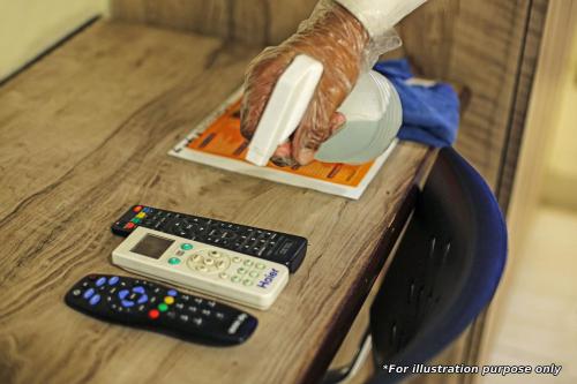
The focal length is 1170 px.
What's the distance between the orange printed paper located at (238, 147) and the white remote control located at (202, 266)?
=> 0.232m.
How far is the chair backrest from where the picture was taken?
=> 1.077m.
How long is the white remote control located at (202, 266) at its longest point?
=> 0.148m.
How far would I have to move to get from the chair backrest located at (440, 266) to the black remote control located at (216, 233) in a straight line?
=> 0.208m.
